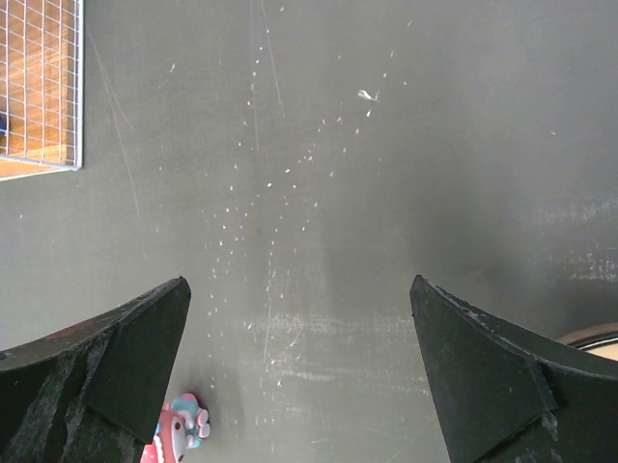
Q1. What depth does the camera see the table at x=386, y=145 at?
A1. I'd say 21.3cm.

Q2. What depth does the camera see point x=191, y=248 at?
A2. I'd say 27.8cm.

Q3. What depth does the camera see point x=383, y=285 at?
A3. I'd say 21.3cm.

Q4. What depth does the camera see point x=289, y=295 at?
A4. I'd say 24.1cm.

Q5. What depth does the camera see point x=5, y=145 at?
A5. I'd say 36.7cm.

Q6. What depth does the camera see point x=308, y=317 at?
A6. I'd say 23.5cm.

